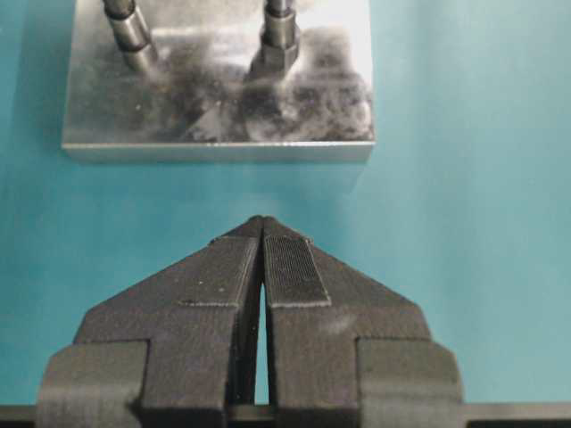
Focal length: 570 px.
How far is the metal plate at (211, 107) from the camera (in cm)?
28.3
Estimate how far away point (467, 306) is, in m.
0.27
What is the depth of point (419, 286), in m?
0.27
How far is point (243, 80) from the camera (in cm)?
28.1
